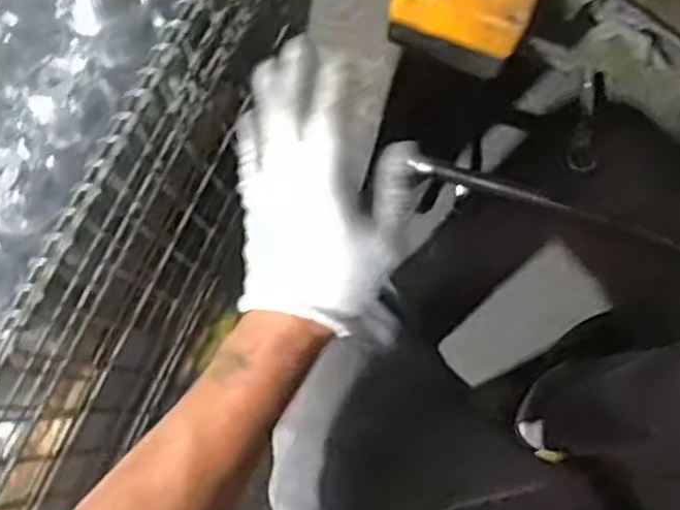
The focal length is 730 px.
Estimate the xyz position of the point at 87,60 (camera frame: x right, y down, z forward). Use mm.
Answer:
(-253, -195, 713)

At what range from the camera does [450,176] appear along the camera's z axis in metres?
0.946

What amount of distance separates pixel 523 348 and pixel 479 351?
0.066 metres

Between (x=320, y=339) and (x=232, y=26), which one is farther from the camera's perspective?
(x=232, y=26)

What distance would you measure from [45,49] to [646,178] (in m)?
0.893

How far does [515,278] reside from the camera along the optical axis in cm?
111.2

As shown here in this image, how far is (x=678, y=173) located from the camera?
1.117 metres

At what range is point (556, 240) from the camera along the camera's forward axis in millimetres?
1129

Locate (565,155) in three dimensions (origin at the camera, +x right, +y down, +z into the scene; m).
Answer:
(0.363, -0.161, 1.172)

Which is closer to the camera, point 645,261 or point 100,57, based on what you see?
point 100,57

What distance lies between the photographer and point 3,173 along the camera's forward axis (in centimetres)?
68.8

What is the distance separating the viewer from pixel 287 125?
1.353 ft

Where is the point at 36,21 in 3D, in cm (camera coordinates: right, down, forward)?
(-32.5, -25.1, 76.2)

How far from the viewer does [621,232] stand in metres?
1.034

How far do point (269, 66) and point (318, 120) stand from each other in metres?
0.060

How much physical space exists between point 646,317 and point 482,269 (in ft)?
0.799

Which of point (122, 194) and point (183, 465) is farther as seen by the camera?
point (122, 194)

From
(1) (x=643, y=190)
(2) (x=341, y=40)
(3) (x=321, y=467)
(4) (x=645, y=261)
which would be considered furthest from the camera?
(1) (x=643, y=190)

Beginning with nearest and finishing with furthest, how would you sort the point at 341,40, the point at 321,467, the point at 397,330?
the point at 321,467, the point at 397,330, the point at 341,40

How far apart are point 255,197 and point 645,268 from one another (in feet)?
2.566

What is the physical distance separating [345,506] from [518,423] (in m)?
0.509

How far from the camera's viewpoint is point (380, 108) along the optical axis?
756 millimetres

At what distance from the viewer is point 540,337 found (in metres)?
1.086
